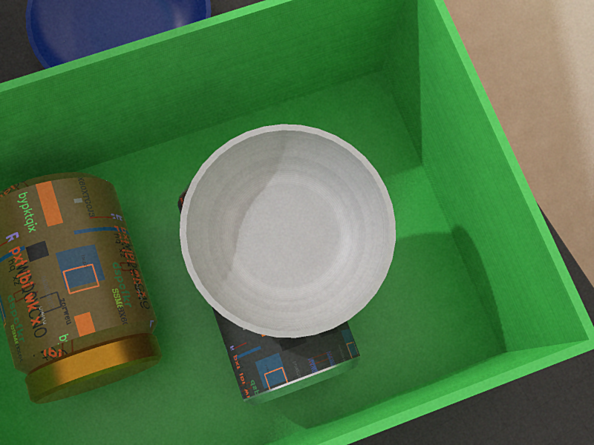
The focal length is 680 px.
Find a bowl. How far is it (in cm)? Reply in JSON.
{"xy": [287, 231], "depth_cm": 34.3}
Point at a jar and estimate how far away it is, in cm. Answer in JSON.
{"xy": [72, 287], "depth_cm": 33.2}
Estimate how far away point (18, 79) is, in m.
0.31
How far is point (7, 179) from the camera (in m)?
0.40
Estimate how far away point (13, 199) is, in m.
0.34
